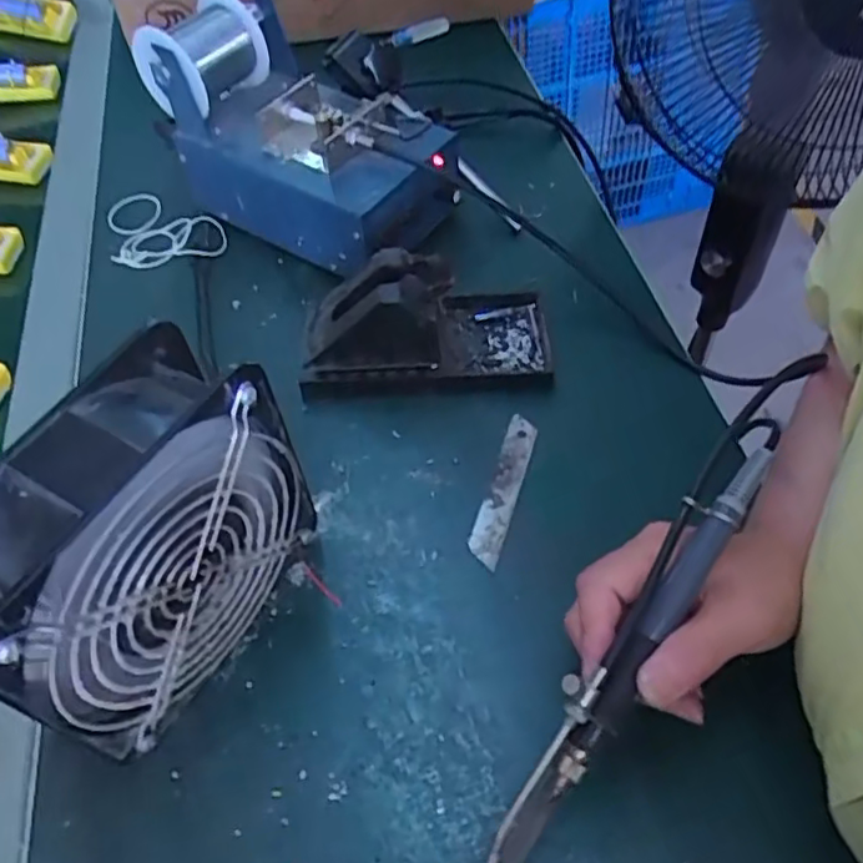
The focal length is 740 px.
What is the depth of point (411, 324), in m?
0.42
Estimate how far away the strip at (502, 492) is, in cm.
42.4
